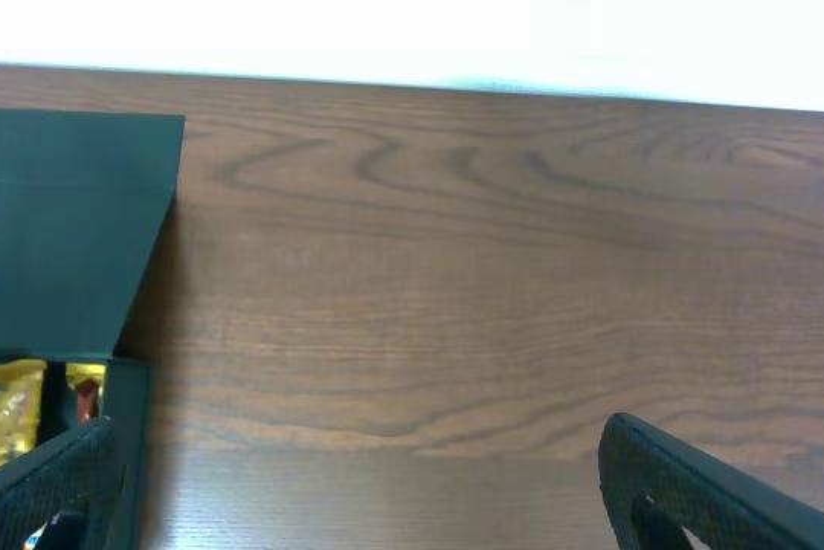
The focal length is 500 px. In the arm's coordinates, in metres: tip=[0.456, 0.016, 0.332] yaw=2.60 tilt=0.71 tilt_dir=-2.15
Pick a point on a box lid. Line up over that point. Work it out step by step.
Box lid: at (11, 281)
Spot straight below the gripper: (341, 423)
Error right in the image ~ -0.259 m
Error up in the image ~ 0.103 m
Image right, in the arm's axes = (cos(yaw), sin(yaw)) = (cos(2.60), sin(2.60)) = (-0.857, 0.516)
Image up, in the arm's axes = (-sin(yaw), cos(yaw)) = (-0.516, -0.857)
Move = error right * image right + error up * image up = -0.259 * (-0.857, 0.516) + 0.103 * (-0.516, -0.857) = (0.169, -0.222) m
Goal = tip + move = (0.456, 0.016) + (0.169, -0.222) = (0.625, -0.206) m
Length of the move = sqrt(0.169**2 + (-0.222)**2) = 0.279 m
Lined up already (within 0.02 m)? 0.279 >= 0.02, so no
